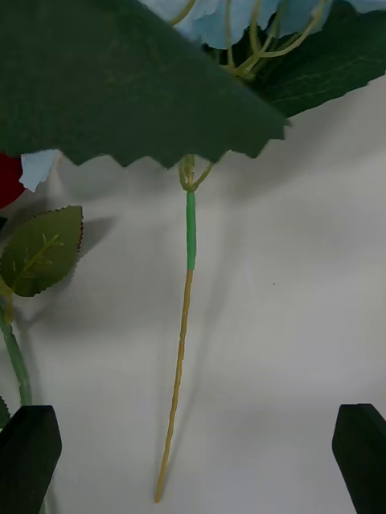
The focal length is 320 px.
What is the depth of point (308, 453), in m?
0.17
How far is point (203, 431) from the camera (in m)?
0.17
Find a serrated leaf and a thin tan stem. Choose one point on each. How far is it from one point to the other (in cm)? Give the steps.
Serrated leaf: pixel (40, 252), depth: about 16.1 cm
Thin tan stem: pixel (189, 275), depth: about 14.2 cm
Offset in the image plane: about 7.7 cm
Depth offset = 16.1 - 14.2 = 1.9 cm
Total distance = sqrt(offset in the image plane^2 + depth offset^2) = sqrt(7.7^2 + 1.9^2) = 7.9 cm
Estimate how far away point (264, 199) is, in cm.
15.2
